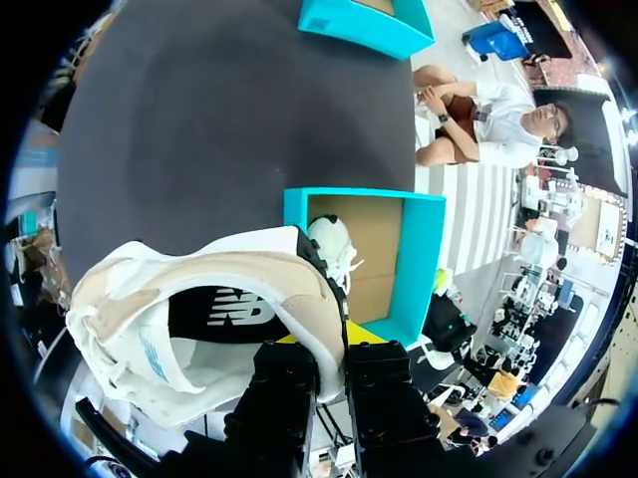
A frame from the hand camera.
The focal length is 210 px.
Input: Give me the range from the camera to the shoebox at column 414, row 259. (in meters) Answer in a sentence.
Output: From where the picture was taken, the shoebox at column 414, row 259 is about 0.484m away.
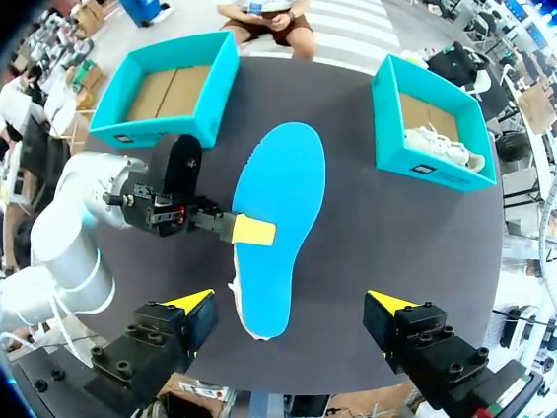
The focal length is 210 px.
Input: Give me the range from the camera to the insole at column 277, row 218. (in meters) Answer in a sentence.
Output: From where the picture was taken, the insole at column 277, row 218 is about 0.206m away.
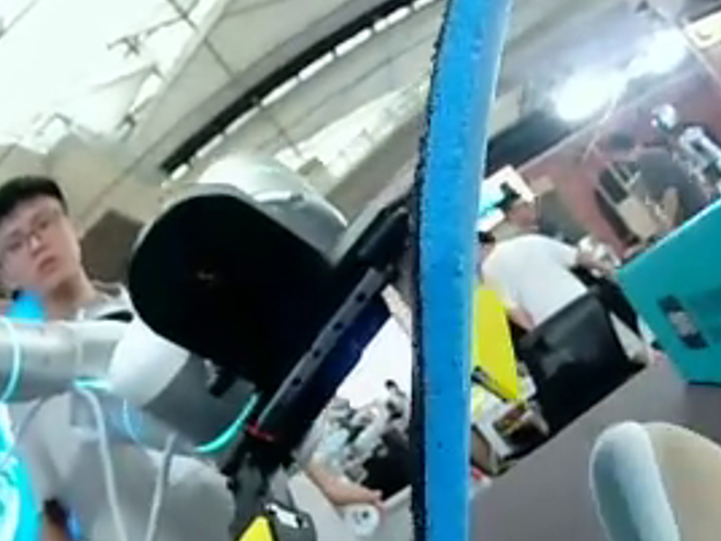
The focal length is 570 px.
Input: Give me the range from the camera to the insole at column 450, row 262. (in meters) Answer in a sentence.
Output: From where the picture was taken, the insole at column 450, row 262 is about 0.066m away.
